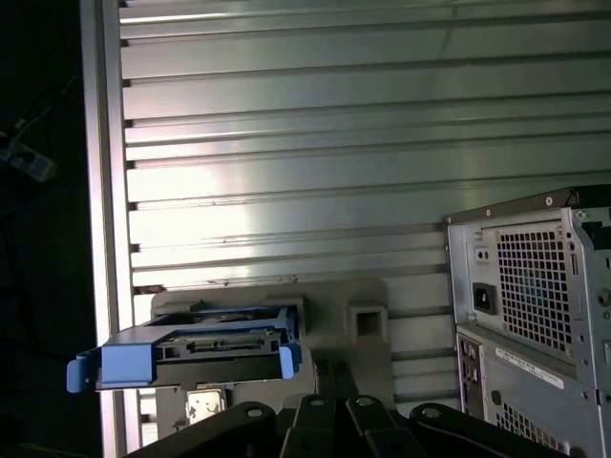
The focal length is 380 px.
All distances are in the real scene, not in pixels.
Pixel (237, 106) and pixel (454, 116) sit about 21.2 cm from each other.
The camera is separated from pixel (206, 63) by 36.3 cm.
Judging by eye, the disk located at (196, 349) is 20.1 cm from the camera.
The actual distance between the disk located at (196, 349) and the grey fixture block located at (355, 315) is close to 15.0 cm.
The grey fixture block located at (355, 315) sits 31.3 cm from the camera.
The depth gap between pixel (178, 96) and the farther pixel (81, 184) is 81.1 cm.
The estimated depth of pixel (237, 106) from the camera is 36.3 cm.
